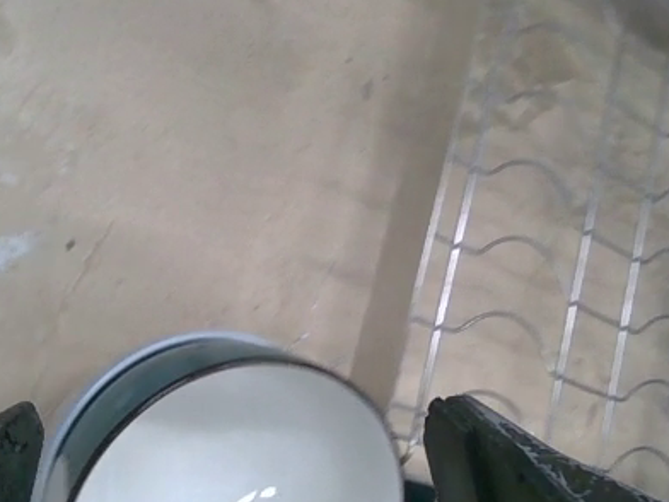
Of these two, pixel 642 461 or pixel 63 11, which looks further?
pixel 642 461

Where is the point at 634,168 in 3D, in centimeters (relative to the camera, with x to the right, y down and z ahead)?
(19.2, -5.3, 48.7)

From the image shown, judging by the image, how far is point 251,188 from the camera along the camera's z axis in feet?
1.085

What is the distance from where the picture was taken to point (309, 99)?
0.351m

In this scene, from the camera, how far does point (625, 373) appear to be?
1.528 feet

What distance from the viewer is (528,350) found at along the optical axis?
42.0 cm

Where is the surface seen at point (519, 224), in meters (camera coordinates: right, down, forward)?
(0.104, -0.014, 0.424)

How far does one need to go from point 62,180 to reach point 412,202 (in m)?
0.176

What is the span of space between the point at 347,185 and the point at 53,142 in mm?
140

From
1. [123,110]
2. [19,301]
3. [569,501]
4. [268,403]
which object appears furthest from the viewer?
[123,110]

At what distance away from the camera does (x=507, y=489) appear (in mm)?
111

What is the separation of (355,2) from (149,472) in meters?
0.244

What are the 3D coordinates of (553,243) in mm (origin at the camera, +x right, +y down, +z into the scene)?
(127, -4, 439)

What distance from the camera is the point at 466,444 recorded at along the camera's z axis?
0.131 meters

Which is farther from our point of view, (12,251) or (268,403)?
(12,251)

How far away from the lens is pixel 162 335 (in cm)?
30.1

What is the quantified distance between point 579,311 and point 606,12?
0.193m

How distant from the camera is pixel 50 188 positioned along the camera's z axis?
28.0 cm

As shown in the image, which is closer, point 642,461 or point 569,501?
point 569,501

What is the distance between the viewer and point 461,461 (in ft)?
0.442

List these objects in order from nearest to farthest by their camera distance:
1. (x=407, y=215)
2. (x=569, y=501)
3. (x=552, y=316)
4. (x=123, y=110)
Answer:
(x=569, y=501) < (x=123, y=110) < (x=407, y=215) < (x=552, y=316)

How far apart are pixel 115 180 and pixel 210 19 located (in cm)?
8.6

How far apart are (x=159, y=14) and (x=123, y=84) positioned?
3.6cm
